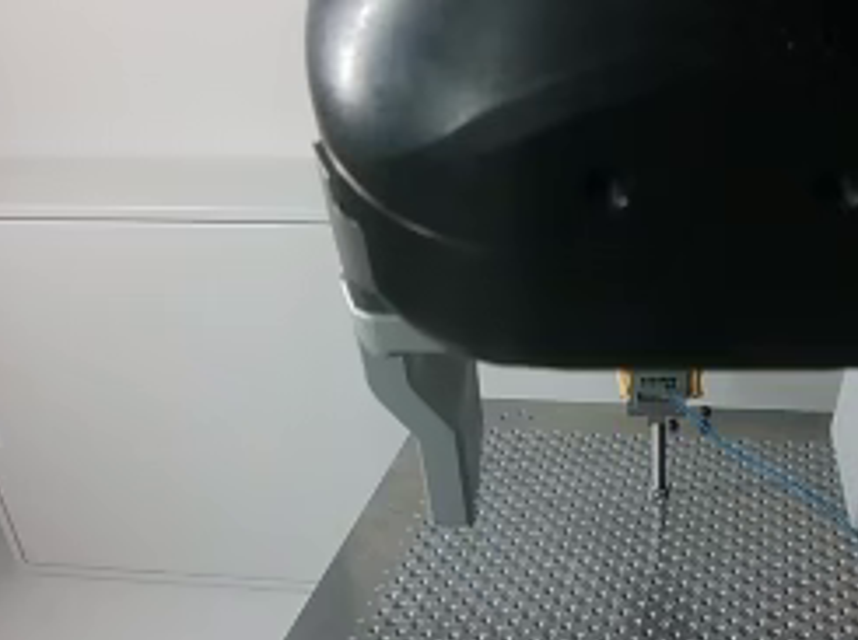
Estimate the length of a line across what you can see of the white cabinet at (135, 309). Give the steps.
Real span: about 74.8 cm
Endpoints: (85, 159), (226, 576)
Span in pixels = sqrt((226 - 85)^2 + (576 - 159)^2) = 440 px
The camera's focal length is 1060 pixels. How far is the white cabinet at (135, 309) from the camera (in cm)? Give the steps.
Depth = focal length * real span / span in pixels = 1060 * 74.8 / 440 = 180.2 cm
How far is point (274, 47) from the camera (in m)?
1.637
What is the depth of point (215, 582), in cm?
194.5
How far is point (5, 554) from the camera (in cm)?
205.3
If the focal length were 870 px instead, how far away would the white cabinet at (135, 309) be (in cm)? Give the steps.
Depth = focal length * real span / span in pixels = 870 * 74.8 / 440 = 147.9 cm
